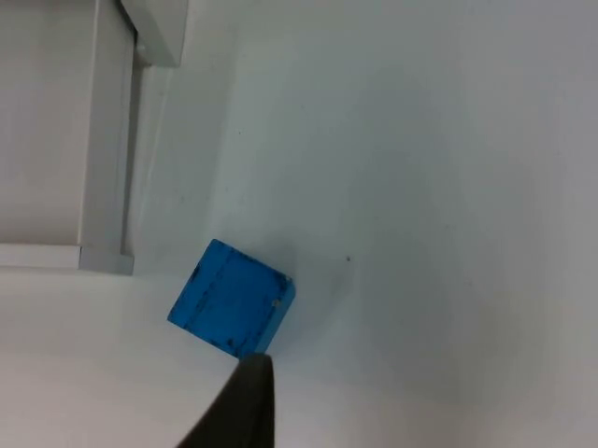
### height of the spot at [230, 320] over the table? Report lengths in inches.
1.9

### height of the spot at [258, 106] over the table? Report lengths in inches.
0.0

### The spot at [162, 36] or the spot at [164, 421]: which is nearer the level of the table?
spot at [164, 421]

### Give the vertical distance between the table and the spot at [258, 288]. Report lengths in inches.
1.9

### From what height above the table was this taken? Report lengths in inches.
13.3

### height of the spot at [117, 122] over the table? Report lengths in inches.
1.4

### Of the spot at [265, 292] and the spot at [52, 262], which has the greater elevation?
spot at [52, 262]

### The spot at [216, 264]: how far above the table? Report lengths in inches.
1.9

